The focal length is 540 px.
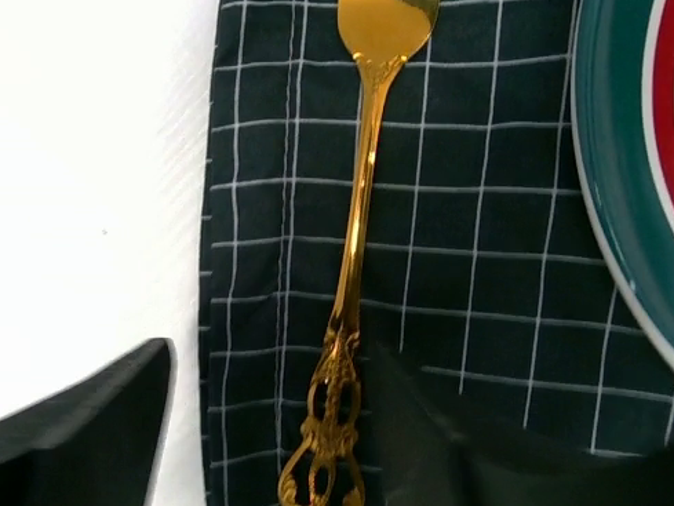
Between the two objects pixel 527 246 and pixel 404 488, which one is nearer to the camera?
pixel 404 488

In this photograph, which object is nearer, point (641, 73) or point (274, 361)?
point (641, 73)

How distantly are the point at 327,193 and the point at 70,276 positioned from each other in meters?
0.09

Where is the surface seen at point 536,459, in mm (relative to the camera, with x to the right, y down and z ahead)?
(26, 27, 70)

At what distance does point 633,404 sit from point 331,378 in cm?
7.5

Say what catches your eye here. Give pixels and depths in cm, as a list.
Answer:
- golden metal fork [359,226]: 14.5 cm
- large flat white desk [19,159]: 16.2 cm
- dark green checked cloth [473,226]: 14.1 cm

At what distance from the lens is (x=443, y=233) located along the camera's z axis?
0.465 feet

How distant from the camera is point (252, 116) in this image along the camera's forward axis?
0.15 metres

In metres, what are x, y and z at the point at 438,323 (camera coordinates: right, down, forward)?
(0.026, 0.019, 0.143)

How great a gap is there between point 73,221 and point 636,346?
15.9 centimetres

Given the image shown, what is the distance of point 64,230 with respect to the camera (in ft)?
0.53

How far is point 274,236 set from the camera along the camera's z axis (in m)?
0.15

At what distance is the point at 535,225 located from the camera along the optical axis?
0.454ft

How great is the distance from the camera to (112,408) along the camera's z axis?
0.09m

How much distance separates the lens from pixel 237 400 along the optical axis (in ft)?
0.49

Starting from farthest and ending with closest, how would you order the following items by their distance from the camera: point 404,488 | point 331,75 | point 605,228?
point 331,75
point 605,228
point 404,488

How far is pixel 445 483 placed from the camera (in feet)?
0.26

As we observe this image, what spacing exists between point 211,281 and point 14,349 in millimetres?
75
